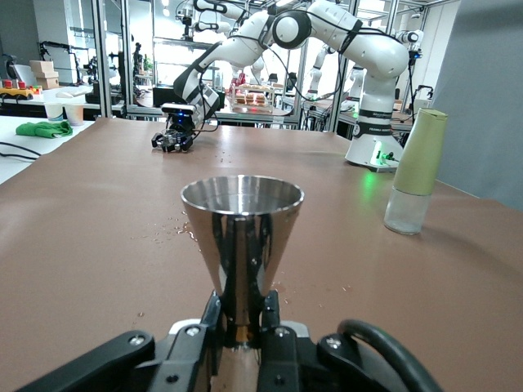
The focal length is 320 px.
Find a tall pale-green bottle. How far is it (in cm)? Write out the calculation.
Position in the image: (417, 171)
Endpoints: (400, 233), (433, 109)
Size in the image = √((433 - 400)² + (233 - 109)²) = 128 px
Real size ≈ 23.7 cm
Depth = focal length · real size / size in the image = 320 · 23.7 / 128 = 59.2 cm
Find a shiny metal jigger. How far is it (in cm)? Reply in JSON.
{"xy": [242, 237], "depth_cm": 11.1}
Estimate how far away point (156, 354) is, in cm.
11.2
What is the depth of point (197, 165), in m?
0.919
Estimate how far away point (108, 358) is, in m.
0.101
